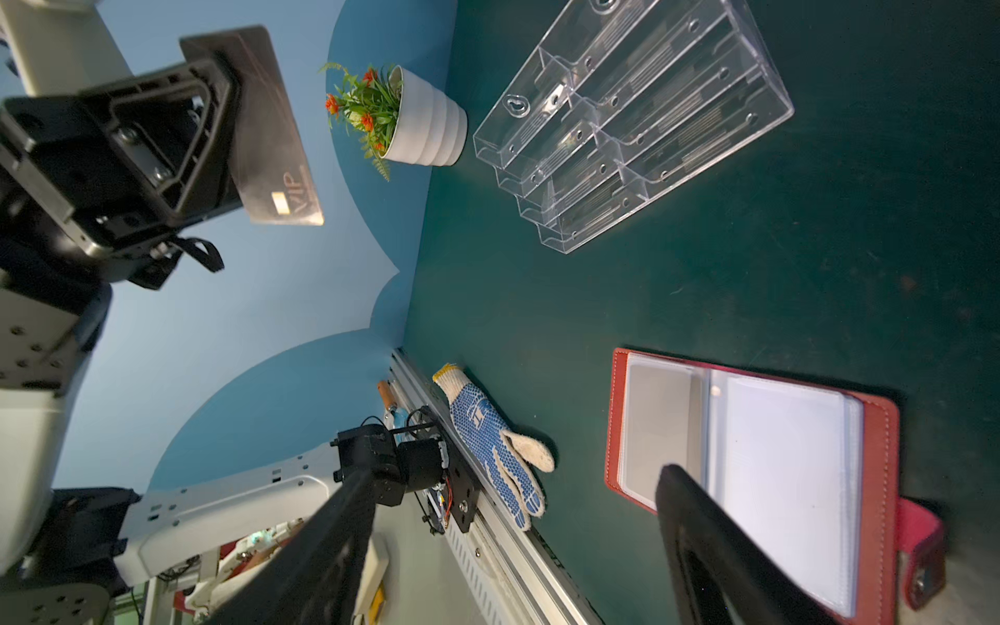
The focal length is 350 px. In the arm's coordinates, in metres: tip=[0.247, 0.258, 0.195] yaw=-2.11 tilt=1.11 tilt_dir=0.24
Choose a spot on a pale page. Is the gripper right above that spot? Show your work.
Pale page: at (779, 465)
Going straight down, the gripper lands at: (774, 443)
Error right in the picture ≈ 0.000 m
Error up in the picture ≈ -0.010 m
Picture right, in the arm's axes = (cos(yaw), sin(yaw)) = (cos(-2.11), sin(-2.11)) = (-0.513, -0.858)
Picture up, in the arm's axes = (-sin(yaw), cos(yaw)) = (0.858, -0.513)
Move = error right · picture right + error up · picture up = 0.000 · (-0.513, -0.858) + (-0.010) · (0.858, -0.513) = (-0.009, 0.005) m
Goal = tip + move = (0.247, 0.258) + (-0.009, 0.005) = (0.238, 0.263) m
Length of the move = √((-0.009)² + 0.005²) = 0.010 m
Lined up (within 0.02 m)? 0.010 < 0.02, so yes
